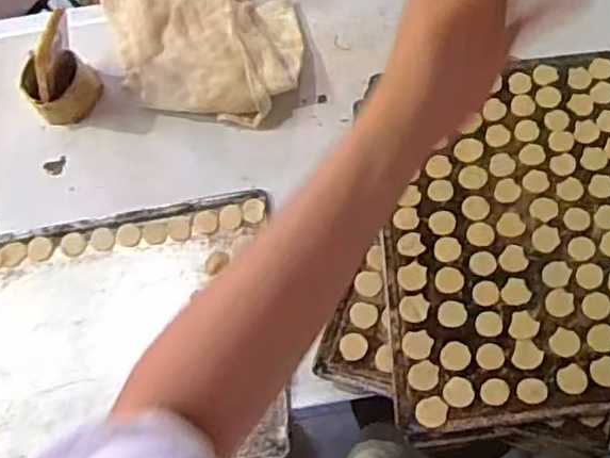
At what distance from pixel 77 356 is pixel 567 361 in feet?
1.88

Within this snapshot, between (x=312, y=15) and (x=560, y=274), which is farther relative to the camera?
(x=312, y=15)

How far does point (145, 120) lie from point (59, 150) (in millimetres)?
118

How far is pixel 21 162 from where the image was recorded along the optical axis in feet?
3.18

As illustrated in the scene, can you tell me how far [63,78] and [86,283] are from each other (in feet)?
0.91

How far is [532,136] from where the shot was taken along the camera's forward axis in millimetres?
812

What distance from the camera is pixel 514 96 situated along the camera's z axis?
834mm

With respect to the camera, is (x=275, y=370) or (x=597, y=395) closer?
(x=275, y=370)

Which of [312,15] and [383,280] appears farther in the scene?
[312,15]

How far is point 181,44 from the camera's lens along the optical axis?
0.95 metres

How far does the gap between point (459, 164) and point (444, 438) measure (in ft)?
1.06

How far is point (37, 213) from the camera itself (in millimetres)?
938

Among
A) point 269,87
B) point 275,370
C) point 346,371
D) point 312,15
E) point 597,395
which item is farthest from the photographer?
point 312,15

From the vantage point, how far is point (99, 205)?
936 mm

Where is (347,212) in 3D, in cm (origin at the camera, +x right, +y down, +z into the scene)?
(2.8, -1.0, 42.1)

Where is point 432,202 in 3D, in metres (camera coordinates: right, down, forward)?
(0.155, -0.031, 0.800)

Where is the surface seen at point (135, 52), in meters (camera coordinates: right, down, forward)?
(-0.225, -0.243, 0.982)

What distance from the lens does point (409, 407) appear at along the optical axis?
71.6 centimetres

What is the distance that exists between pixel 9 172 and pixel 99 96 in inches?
6.03

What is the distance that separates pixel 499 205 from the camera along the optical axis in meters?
0.78

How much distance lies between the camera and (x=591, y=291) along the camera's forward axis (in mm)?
724

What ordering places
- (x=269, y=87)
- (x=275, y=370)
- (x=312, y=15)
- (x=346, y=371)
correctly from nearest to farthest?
(x=275, y=370), (x=346, y=371), (x=269, y=87), (x=312, y=15)

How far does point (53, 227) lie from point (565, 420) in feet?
2.19
